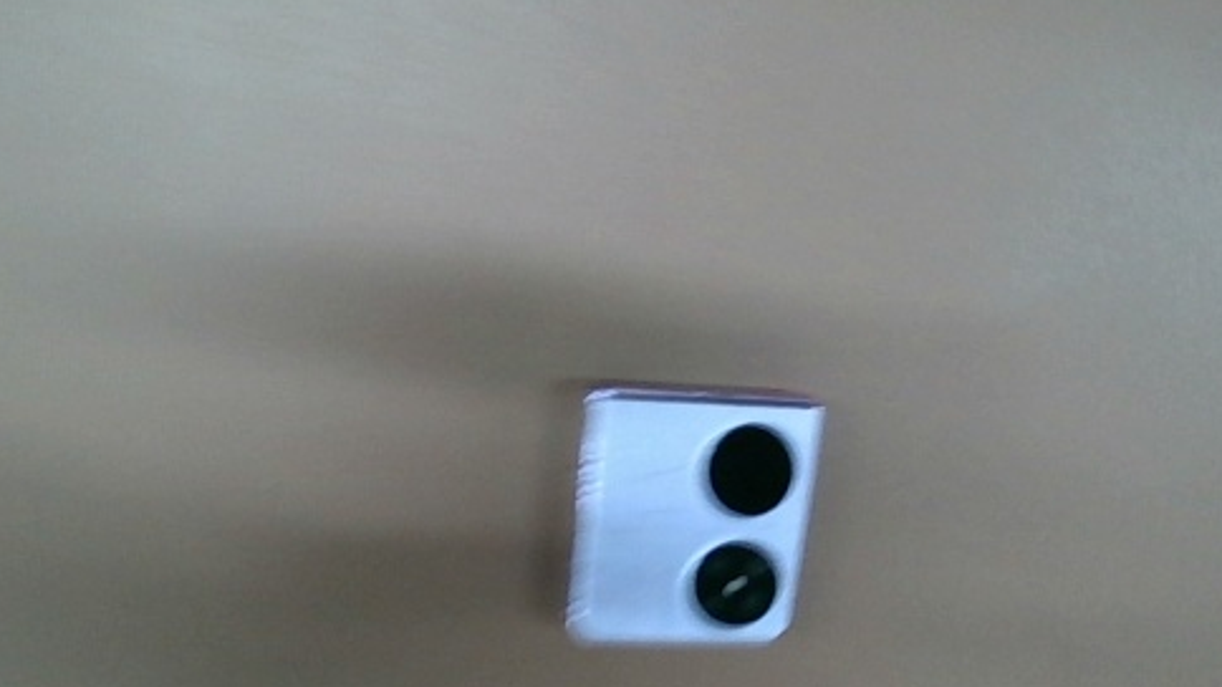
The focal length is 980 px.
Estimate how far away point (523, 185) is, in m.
0.302
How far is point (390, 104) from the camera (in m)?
0.290
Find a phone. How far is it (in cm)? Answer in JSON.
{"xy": [693, 521], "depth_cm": 33.1}
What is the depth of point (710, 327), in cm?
32.2
